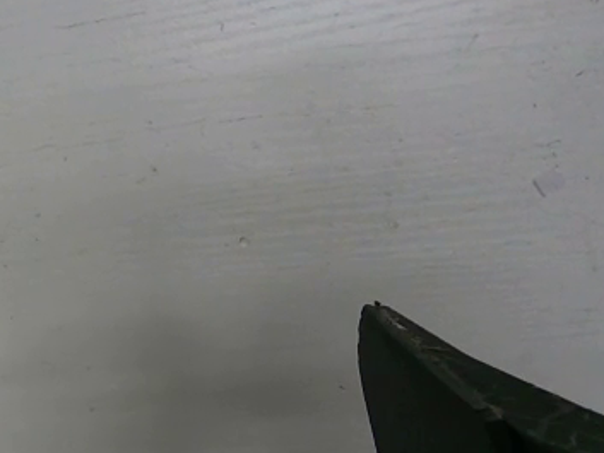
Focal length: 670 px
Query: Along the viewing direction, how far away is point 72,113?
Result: 24.2 centimeters.
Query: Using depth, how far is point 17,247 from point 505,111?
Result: 18.6 centimeters.
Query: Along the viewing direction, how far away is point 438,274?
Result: 25.4 centimeters.
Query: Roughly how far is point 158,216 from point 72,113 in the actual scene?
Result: 5.0 centimeters.
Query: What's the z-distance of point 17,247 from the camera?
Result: 25.2 centimeters.
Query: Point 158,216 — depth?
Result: 25.0 centimeters.
